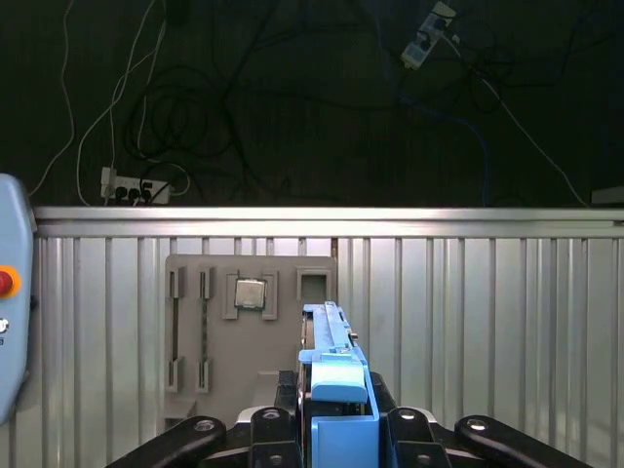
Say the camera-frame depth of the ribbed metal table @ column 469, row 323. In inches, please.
approximately 19.0 inches

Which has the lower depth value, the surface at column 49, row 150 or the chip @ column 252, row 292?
the chip @ column 252, row 292

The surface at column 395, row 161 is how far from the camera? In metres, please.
approximately 1.319 metres

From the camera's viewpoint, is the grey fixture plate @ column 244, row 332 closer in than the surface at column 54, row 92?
yes

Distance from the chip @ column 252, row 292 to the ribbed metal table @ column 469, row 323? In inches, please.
approximately 10.8 inches

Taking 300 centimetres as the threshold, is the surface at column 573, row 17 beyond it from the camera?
no

